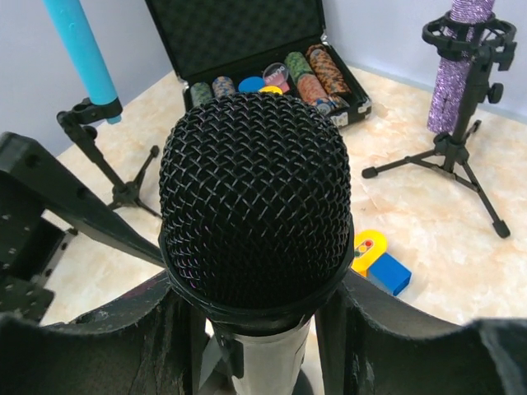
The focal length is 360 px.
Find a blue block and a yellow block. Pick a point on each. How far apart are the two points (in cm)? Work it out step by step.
Blue block: at (389, 276), depth ~ 40.3 cm
Yellow block: at (370, 240), depth ~ 43.2 cm
Offset across the image ~ 3.9 cm
Depth offset = 43.2 - 40.3 = 2.9 cm
Total distance = sqrt(offset across the image**2 + depth offset**2) = sqrt(3.9**2 + 2.9**2) = 4.9 cm
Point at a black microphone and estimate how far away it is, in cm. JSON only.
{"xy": [255, 239], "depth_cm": 7.4}
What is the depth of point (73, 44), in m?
0.379
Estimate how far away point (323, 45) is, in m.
0.674
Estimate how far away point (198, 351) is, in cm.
11.4
